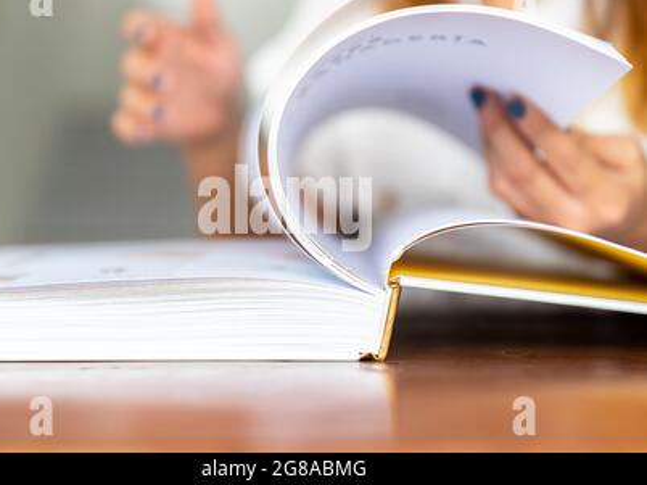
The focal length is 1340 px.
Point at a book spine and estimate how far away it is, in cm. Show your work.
Position in the image: (388, 323)
Edge pixels: (377, 361), (398, 281)
Apparent size = √((398 - 377)² + (361 - 281)²) = 83 px
Real size ≈ 2.7 cm
Distance = focal length · real size / apparent size = 1340 · 2.7 / 83 = 43.6 cm
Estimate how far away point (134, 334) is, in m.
0.44
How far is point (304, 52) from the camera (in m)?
0.44
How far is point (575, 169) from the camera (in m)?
0.53
